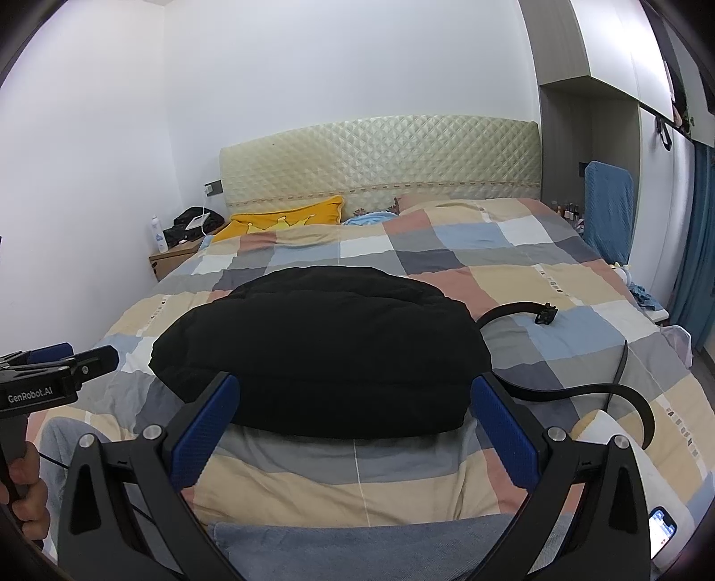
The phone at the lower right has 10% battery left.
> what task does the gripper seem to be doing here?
It looks like someone is using a hand-held gripper to fold or tidy a dark padded item on a bed.
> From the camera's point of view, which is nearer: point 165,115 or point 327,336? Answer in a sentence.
Of point 165,115 and point 327,336, the one in front from the camera's view is point 327,336.
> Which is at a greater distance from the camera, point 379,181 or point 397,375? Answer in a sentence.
Seen from the camera, of point 379,181 and point 397,375 the further one is point 379,181.
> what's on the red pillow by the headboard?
The pillow is yellow, not red.
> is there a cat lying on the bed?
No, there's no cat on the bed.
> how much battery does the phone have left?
The phone has 10% battery left.
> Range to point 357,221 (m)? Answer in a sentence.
The depth of point 357,221 is 1.217 metres.
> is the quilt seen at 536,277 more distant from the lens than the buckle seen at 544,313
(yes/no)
yes
